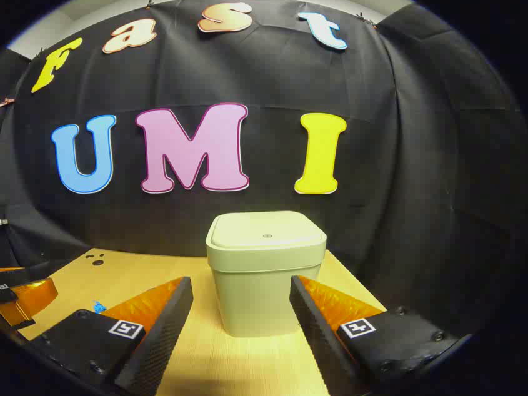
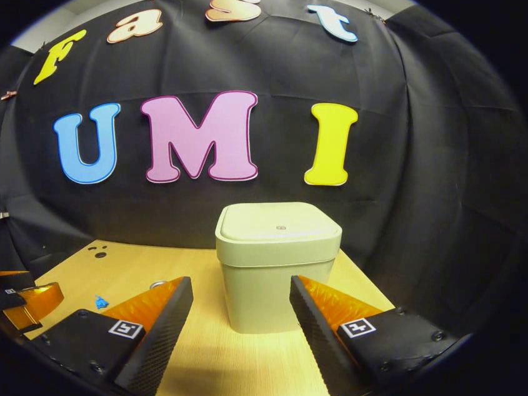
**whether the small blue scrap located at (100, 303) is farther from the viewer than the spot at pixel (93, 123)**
no

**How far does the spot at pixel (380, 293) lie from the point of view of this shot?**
41.1 cm

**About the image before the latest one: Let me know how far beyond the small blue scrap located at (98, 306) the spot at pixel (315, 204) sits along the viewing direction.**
32.4 cm

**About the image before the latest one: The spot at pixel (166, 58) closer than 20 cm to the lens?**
no

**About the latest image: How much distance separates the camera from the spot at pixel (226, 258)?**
27.1 cm

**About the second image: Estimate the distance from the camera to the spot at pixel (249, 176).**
59.0 cm

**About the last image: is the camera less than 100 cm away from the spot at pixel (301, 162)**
yes

